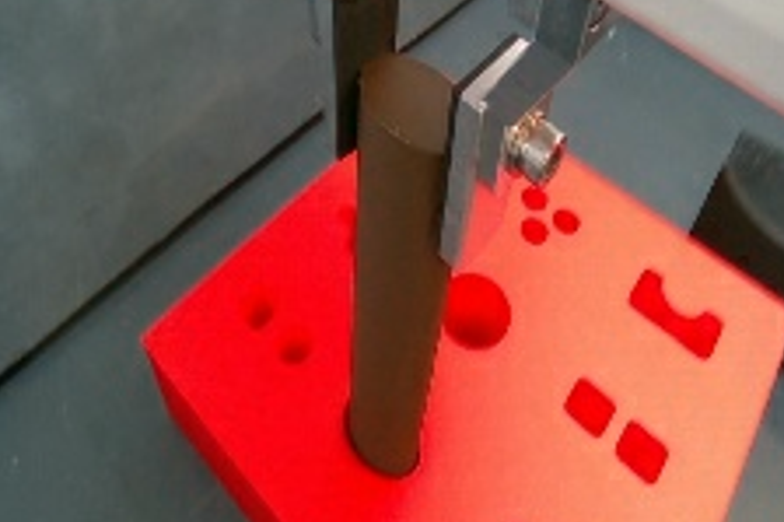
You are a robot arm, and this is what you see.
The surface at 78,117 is 0.06 m above the table.
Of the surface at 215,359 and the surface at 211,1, the surface at 215,359 is lower.
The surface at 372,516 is 0.05 m above the table.
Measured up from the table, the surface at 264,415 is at 0.05 m.
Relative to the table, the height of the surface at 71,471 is 0.00 m.
